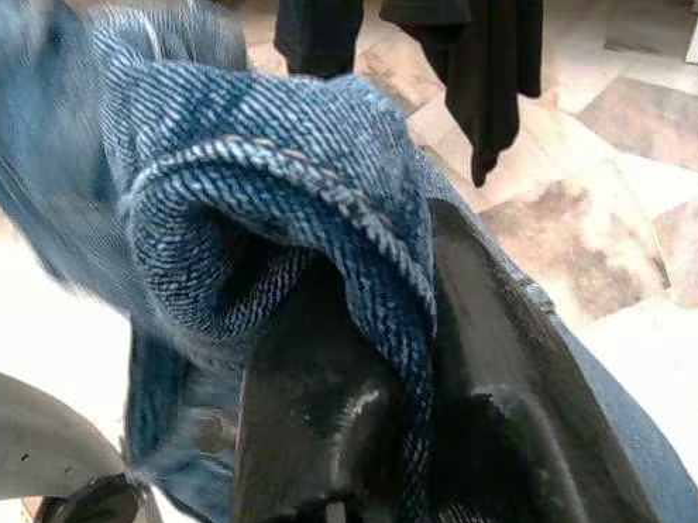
Tell me if the spot at pixel [99, 496] is nearer to the camera than 70 centimetres. True or false?
true
Given the spot at pixel [666, 205] and the spot at pixel [178, 200], return the one closer to the camera.
the spot at pixel [178, 200]
How far away from the viewer does the spot at pixel [144, 214] sit (cm)? No need to be exact. Write numbers in words.
six centimetres
Give the range difference of the spot at pixel [557, 278] relative to the spot at pixel [406, 269]. In cm, please. No need to be exact. Write numbers in words.
eighty-nine centimetres
